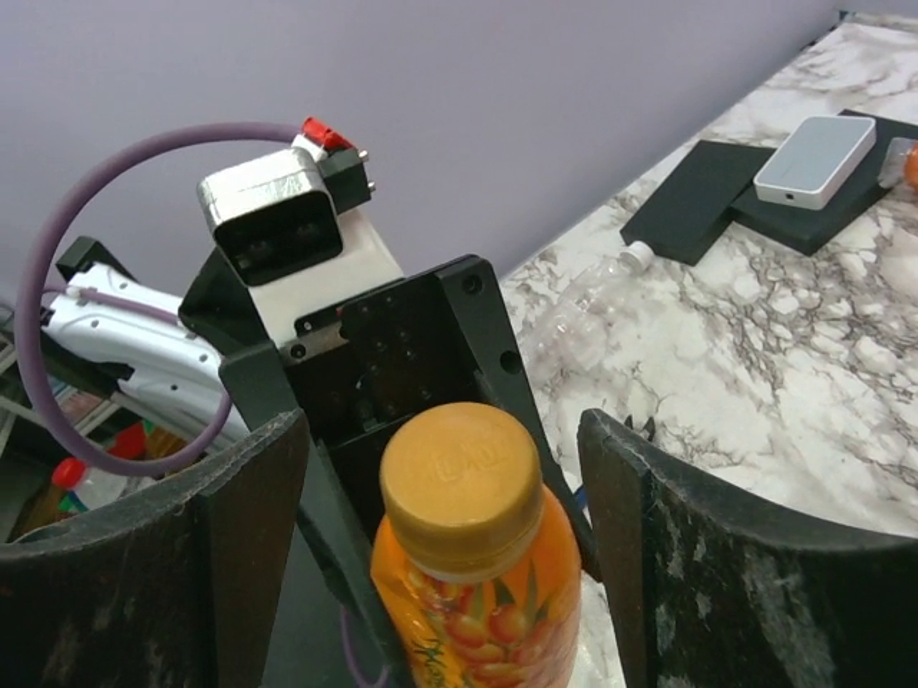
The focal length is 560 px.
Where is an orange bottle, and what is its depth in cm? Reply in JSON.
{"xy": [476, 559], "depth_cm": 12.9}
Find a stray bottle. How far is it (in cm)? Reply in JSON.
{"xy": [568, 333], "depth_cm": 65.5}
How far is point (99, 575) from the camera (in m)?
0.064
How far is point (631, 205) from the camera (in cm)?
72.3
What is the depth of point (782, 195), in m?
0.557
